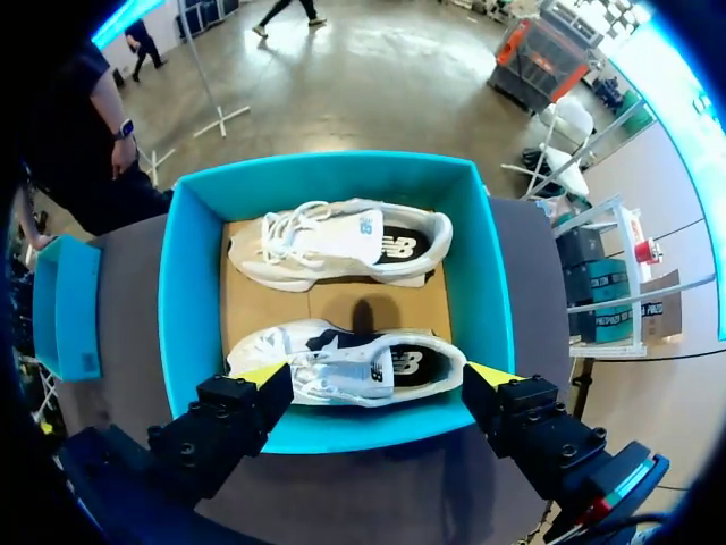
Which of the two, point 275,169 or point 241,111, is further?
point 241,111

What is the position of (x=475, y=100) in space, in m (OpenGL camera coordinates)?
(0.930, 1.716, -1.682)

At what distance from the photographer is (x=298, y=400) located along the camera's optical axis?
9.17 inches

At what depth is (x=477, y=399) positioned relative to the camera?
0.294 ft

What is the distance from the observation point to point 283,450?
0.166m

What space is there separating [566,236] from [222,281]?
1.639 metres

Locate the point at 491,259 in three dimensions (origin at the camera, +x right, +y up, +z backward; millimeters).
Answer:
(127, 22, -247)

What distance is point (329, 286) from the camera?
1.107 feet

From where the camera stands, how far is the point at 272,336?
0.245 m

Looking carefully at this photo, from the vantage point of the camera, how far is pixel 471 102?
5.431ft

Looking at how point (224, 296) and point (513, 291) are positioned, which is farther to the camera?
point (513, 291)

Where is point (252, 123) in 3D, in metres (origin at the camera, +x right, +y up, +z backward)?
(-0.887, 1.092, -1.237)

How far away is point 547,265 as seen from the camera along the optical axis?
42.5 centimetres

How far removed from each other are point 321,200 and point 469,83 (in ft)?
8.649

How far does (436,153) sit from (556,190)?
3.289ft

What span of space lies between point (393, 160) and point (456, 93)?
2.249m

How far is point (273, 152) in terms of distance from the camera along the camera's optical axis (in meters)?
1.217

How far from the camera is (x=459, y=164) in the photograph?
0.257 meters

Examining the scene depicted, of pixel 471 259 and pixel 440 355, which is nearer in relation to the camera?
pixel 440 355

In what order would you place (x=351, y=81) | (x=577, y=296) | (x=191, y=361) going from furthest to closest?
1. (x=351, y=81)
2. (x=577, y=296)
3. (x=191, y=361)

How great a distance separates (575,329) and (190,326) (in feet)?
5.533

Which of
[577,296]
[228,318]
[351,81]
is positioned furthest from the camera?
[351,81]

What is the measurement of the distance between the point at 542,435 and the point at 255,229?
31.7cm
